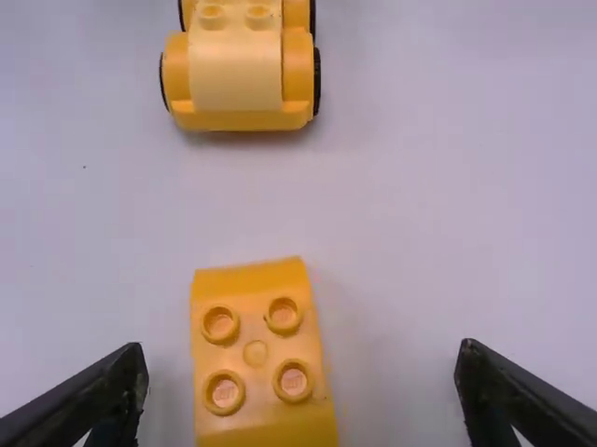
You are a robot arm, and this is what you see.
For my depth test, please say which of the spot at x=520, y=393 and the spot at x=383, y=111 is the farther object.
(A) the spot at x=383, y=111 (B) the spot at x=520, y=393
(A) the spot at x=383, y=111

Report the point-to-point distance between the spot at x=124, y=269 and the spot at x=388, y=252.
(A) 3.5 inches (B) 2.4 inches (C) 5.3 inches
(A) 3.5 inches

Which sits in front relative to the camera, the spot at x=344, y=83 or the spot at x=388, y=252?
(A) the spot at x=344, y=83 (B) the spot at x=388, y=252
(B) the spot at x=388, y=252

